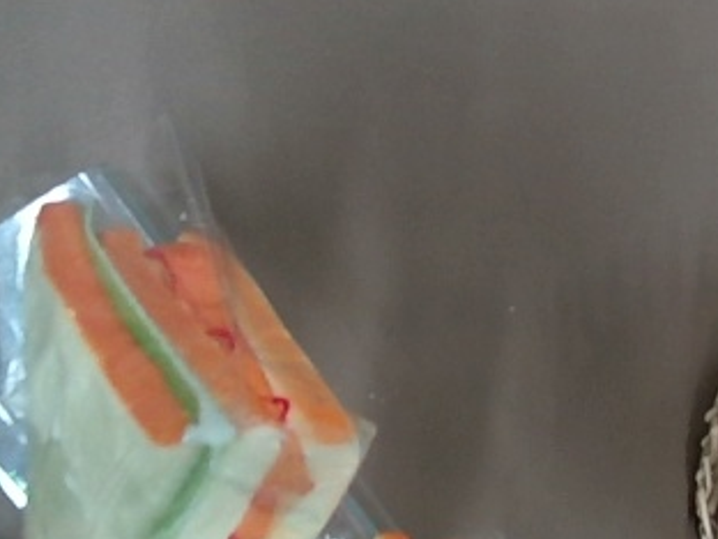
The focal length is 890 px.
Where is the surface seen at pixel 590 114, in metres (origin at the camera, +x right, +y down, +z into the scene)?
(0.113, -0.076, 0.426)

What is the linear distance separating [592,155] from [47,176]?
0.25 meters

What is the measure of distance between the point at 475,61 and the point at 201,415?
0.969ft

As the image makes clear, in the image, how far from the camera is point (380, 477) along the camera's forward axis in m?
0.43

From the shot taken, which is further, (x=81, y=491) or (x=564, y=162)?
(x=564, y=162)

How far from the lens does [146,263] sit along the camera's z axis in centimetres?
21.8

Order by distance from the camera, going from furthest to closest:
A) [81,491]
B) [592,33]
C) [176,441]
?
[592,33] → [81,491] → [176,441]

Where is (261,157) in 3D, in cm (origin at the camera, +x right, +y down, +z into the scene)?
(-4.3, -5.0, 40.9)

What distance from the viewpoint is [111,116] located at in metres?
0.40

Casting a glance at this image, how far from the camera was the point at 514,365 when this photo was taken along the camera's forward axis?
433mm

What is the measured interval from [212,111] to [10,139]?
0.283 feet

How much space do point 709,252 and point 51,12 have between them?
1.082 ft

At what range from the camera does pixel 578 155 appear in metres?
0.43

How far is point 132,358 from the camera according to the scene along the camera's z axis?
7.08 inches

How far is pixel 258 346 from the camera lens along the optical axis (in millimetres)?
196

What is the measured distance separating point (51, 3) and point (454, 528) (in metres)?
0.30

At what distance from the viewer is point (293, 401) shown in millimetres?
176

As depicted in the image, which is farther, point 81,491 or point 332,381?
point 332,381

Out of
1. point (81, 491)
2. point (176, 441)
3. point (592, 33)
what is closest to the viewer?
point (176, 441)

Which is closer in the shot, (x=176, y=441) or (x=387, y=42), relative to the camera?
(x=176, y=441)

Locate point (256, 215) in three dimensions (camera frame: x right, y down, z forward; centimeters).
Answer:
(-4.6, -2.5, 41.1)

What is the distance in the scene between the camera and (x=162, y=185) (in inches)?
15.91

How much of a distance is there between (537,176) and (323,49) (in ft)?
0.39
